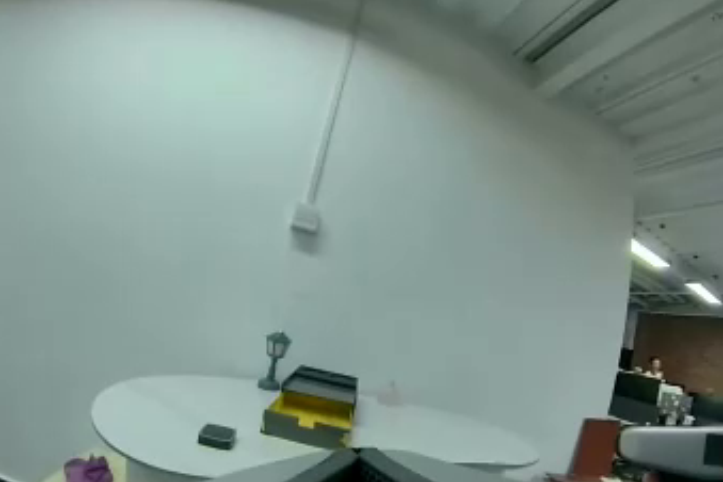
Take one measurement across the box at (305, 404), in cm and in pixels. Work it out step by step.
True span ≈ 20.5 cm
Edge pixels: (278, 398), (352, 416)
Span in pixels = √((352 − 278)² + (416 − 398)²) = 76 px
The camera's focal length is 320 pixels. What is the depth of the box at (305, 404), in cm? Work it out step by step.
Distance = focal length × true span ÷ span in pixels = 320 × 20.5 ÷ 76 = 86.3 cm
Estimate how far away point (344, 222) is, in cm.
116.3
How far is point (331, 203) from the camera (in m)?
1.150
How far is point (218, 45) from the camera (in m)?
1.030
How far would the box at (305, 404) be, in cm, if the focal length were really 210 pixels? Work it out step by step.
Distance = focal length × true span ÷ span in pixels = 210 × 20.5 ÷ 76 = 56.6 cm
